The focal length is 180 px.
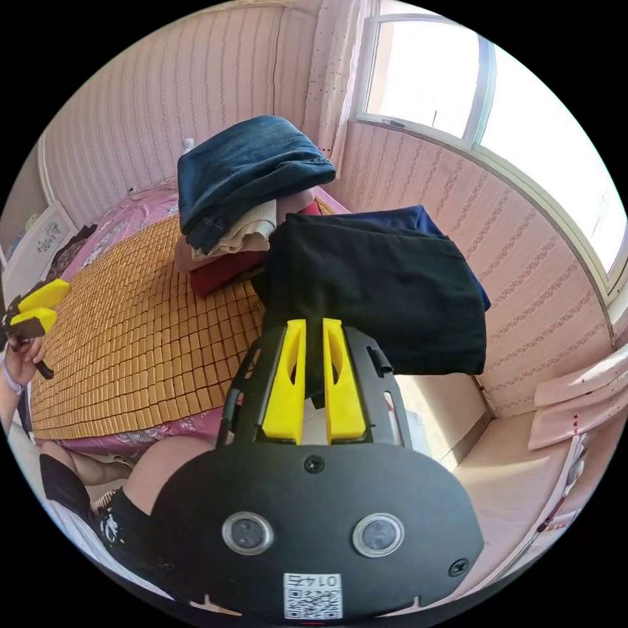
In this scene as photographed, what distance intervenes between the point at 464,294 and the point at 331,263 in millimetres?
186

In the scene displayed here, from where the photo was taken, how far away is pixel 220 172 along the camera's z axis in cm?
23.9

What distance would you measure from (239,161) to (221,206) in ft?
0.319

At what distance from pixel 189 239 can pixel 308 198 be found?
23.4 centimetres

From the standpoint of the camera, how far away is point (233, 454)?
0.045 metres

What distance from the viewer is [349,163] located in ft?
3.668

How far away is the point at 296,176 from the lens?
8.50 inches

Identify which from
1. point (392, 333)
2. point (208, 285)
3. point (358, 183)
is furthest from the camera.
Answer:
point (358, 183)

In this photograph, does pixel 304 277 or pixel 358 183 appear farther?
pixel 358 183

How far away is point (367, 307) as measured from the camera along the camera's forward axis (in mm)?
196

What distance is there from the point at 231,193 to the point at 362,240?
210mm

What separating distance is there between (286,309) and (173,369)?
0.287 metres

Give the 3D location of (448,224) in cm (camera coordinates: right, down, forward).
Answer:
(69.1, -49.4, 73.4)

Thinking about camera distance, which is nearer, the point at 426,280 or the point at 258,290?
the point at 426,280

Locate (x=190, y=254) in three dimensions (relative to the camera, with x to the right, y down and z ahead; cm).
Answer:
(-26.2, -13.6, 31.8)

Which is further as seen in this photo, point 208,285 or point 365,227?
point 208,285

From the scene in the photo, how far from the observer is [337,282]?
20.0cm

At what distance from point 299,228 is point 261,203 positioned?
4.48 inches

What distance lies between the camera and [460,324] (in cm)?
19.1

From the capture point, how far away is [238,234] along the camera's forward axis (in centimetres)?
28.3

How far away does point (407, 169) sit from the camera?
2.498 ft

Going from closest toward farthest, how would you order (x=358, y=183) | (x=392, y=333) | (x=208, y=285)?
1. (x=392, y=333)
2. (x=208, y=285)
3. (x=358, y=183)

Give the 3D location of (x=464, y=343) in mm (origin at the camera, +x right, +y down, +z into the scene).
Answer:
(186, 30, 184)
